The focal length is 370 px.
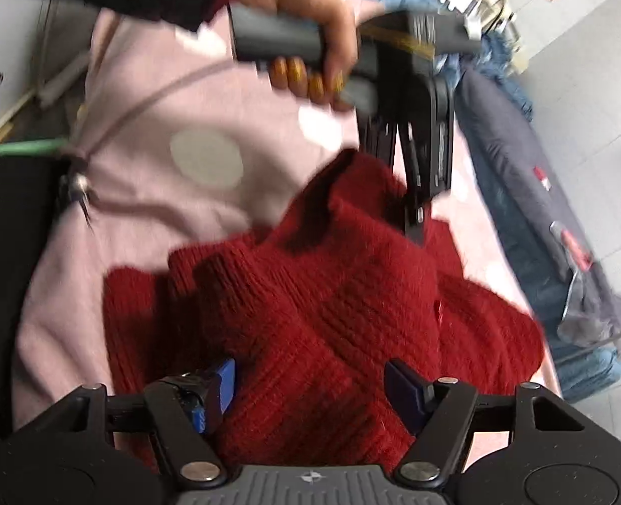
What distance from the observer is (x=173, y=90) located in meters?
0.352

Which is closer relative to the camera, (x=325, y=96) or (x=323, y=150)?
(x=325, y=96)

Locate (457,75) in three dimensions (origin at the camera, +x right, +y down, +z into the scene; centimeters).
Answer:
(42.6, -52.3, 96.1)

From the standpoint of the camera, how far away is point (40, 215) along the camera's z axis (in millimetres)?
249

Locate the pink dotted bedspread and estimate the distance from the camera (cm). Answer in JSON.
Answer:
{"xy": [151, 195], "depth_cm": 27.2}

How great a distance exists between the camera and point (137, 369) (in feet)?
0.656

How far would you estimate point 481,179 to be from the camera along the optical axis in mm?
1243

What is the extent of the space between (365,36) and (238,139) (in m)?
0.174

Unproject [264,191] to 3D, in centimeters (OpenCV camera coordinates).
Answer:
(-4.4, -5.9, 36.1)

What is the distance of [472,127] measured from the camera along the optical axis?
1371 mm

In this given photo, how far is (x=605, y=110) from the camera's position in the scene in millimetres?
1566

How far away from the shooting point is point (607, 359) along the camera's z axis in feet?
2.710

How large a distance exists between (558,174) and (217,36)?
199.6 cm

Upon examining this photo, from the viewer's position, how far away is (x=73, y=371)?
180 millimetres

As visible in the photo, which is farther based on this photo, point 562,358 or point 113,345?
point 562,358

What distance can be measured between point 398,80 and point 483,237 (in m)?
0.464

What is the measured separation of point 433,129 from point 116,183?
0.232 metres

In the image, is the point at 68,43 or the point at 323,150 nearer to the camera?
the point at 323,150
